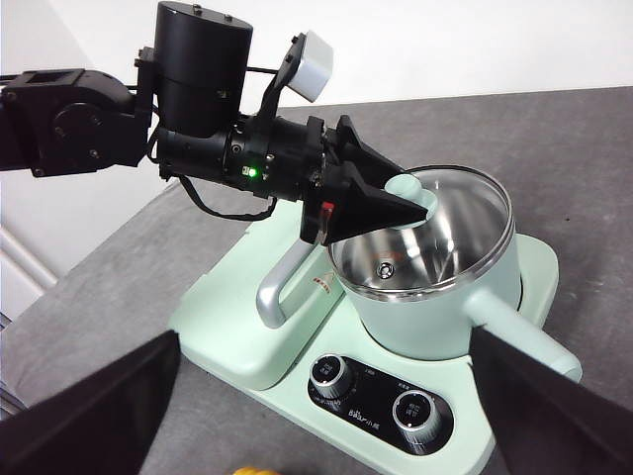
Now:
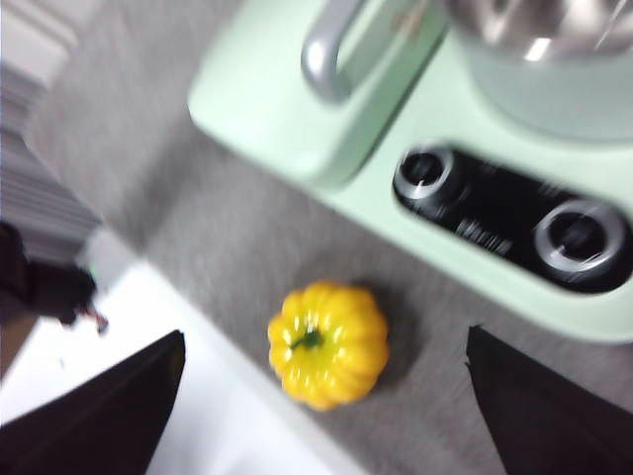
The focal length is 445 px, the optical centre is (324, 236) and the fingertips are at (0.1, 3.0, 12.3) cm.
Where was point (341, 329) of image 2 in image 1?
out of view
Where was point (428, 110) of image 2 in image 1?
[333, 336]
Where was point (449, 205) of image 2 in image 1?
[343, 398]
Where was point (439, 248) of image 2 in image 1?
[335, 429]
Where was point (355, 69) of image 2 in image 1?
[289, 307]
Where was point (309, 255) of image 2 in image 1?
[239, 453]
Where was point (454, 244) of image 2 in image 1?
[345, 426]
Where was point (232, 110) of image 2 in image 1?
[203, 328]
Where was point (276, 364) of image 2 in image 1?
out of view
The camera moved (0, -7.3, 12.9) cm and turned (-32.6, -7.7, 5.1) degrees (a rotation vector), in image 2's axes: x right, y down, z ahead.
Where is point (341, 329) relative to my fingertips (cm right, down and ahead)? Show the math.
In image 1: out of view, so can't triangulate
Depth ≈ 27.7 cm
Right of the camera = (x − centre x) × depth ÷ focal length = (341 − 324) × 27.7 ÷ 445 = 1.1 cm
Down from the camera = (y − centre y) × depth ÷ focal length = (329 − 236) × 27.7 ÷ 445 = 5.8 cm
From the fingertips = (right, down, depth) − fingertips = (1.1, 5.8, 27.7) − (0.1, 3.0, 12.3) = (1.0, 2.8, 15.4) cm
Between the fingers? no
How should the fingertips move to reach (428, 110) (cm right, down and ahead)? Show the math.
In image 1: (333, 336)
Lens distortion: small
With the camera's turn undone = (333, 336) rotated by (32.6, 7.7, -5.1) degrees = (394, 70)
Disparity in y = 70 − 110 = -40 px
Pixels from centre = 70 − 236 = -166 px
Depth = (focal length × move down − pixels from centre × move ahead) ÷ disparity = (445 × (-7.3) − (-166) × 12.9) ÷ (-40) = (-3248.5 − (-2141.4)) ÷ (-40) = -1107.1 ÷ (-40) = 27.7 cm
Right of the camera = (x − centre x) × depth ÷ focal length = (428 − 324) × 27.7 ÷ 445 = 6.5 cm
Down from the camera = (y − centre y) × depth ÷ focal length = (110 − 236) × 27.7 ÷ 445 = -7.8 cm
From the fingertips = (right, down, depth) − fingertips = (6.5, -7.8, 27.7) − (0.1, 3.0, 12.3) = (6.4, -10.8, 15.4) cm
Between the fingers? no
